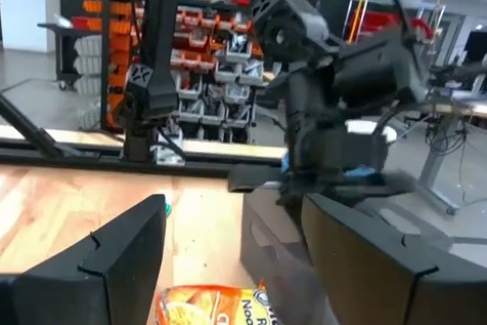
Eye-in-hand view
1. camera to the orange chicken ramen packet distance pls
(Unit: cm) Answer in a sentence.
The orange chicken ramen packet has a depth from the camera of 27.4 cm.
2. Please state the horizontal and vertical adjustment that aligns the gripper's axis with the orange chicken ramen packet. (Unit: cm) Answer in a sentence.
Aligning the claw with the orange chicken ramen packet in the tool frame takes 0.9 cm left and 16.4 cm down.
